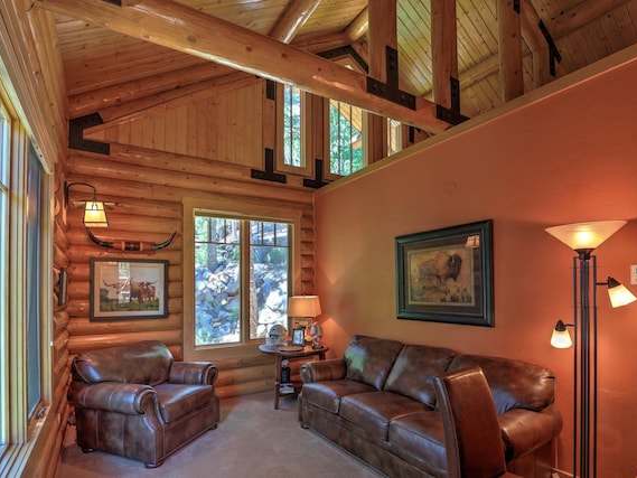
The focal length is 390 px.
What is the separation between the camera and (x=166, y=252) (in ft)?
15.3

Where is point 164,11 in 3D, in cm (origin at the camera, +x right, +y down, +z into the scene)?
(-102, -150, 258)

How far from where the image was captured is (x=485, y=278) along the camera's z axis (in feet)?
10.7

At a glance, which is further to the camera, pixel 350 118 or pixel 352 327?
pixel 350 118

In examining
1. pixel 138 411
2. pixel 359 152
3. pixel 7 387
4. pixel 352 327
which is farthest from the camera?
pixel 359 152

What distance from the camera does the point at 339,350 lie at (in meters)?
5.06

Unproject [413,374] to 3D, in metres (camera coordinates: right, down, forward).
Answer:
(0.85, 1.21, 3.50)

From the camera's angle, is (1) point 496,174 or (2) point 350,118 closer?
(1) point 496,174

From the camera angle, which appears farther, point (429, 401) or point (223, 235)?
point (223, 235)

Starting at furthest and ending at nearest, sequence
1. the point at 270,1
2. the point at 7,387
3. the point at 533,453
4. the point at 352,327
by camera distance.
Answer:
the point at 352,327, the point at 270,1, the point at 533,453, the point at 7,387

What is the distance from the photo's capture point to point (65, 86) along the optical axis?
146 inches

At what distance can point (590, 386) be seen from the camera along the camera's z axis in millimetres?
2559

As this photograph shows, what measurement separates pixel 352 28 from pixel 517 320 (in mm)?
5033

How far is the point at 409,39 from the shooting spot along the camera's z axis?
585cm

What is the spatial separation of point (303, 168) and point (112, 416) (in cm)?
384

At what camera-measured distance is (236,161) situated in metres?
5.16

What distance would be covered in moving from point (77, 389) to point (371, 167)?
12.3ft

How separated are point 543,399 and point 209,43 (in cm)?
336

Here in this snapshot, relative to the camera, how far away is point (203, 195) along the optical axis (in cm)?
495

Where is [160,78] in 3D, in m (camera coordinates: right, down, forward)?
(-1.76, -1.79, 4.37)

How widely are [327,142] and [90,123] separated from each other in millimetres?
3157

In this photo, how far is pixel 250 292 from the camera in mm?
5346

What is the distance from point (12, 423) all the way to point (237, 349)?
3096mm
